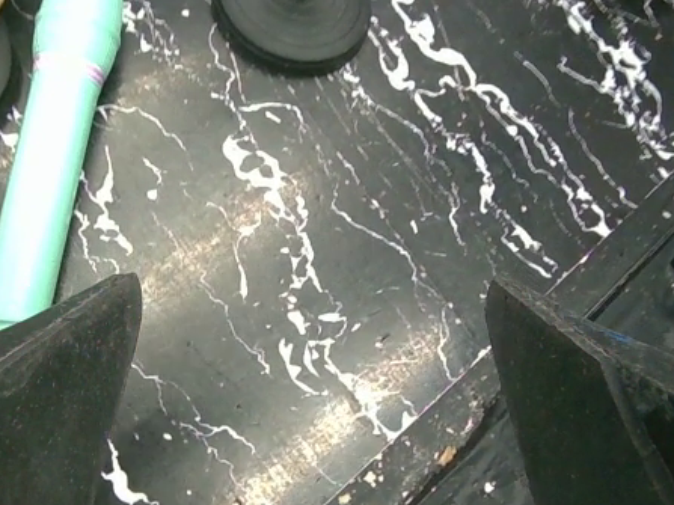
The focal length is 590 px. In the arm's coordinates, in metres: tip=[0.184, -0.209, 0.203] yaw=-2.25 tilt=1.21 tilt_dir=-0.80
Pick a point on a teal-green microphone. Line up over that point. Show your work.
Teal-green microphone: pixel (79, 17)
Going straight down, the gripper lands at: (213, 357)
Gap right in the image ≈ -0.088 m
Gap up in the image ≈ 0.172 m
Image right, in the arm's axes = (cos(yaw), sin(yaw)) = (cos(-2.25), sin(-2.25)) = (-0.628, -0.778)
Image up, in the arm's axes = (-sin(yaw), cos(yaw)) = (0.778, -0.628)
Move = gap right * image right + gap up * image up = -0.088 * (-0.628, -0.778) + 0.172 * (0.778, -0.628) = (0.189, -0.040) m
Target = tip + move = (0.184, -0.209) + (0.189, -0.040) = (0.373, -0.249) m
Distance to move = sqrt(0.189^2 + (-0.040)^2) = 0.193 m
Lined up already (within 0.02 m)? 0.193 >= 0.02, so no
